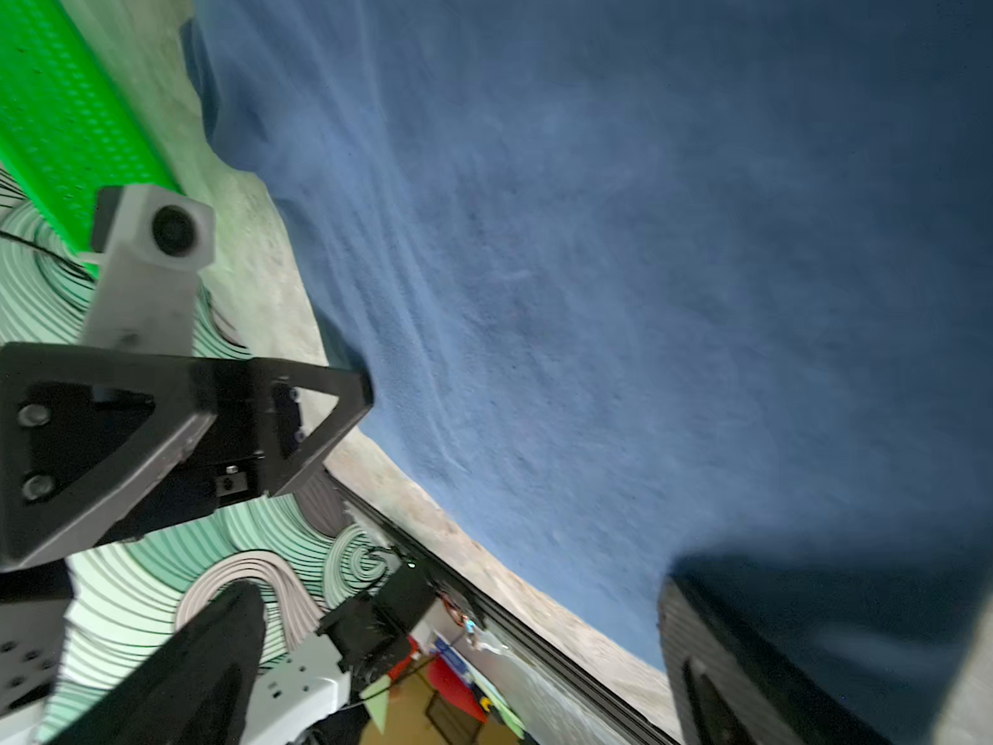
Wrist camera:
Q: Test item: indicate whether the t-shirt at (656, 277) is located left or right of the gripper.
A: Right
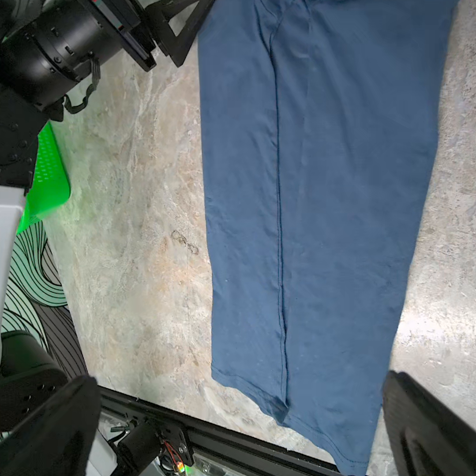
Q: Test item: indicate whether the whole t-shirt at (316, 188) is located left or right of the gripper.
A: Right
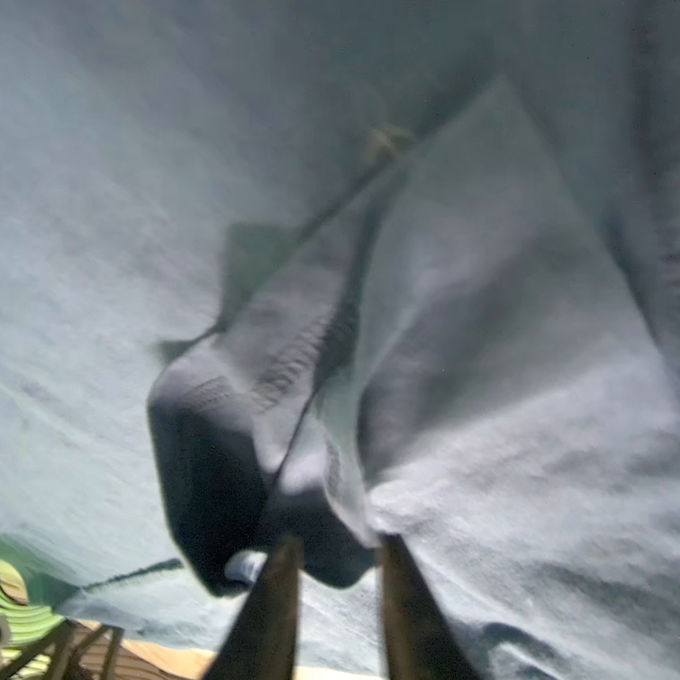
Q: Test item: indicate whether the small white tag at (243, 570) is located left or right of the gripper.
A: Left
